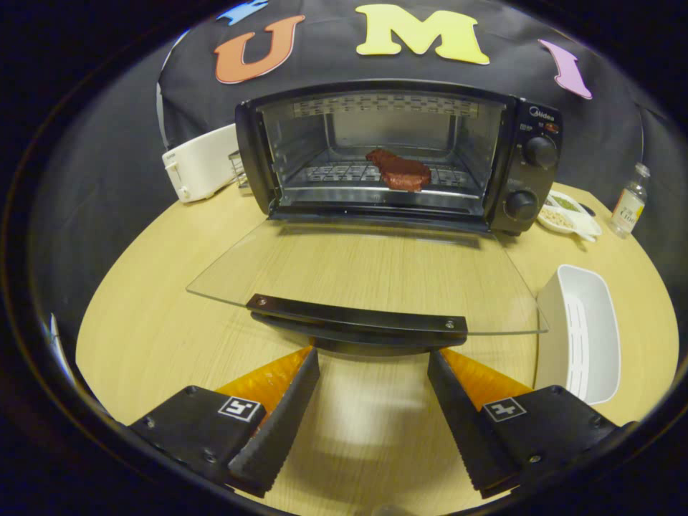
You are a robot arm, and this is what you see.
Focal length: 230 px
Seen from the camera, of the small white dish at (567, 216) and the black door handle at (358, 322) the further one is the small white dish.
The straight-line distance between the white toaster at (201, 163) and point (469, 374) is 0.571 m.
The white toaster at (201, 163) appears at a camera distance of 0.387 m.
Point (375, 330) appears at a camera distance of 0.125 m.
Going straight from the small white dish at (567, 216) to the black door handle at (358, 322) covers 0.390 m.
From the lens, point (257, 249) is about 0.279 m away.
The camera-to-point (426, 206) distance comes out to 0.243 m.
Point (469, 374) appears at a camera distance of 0.093 m.
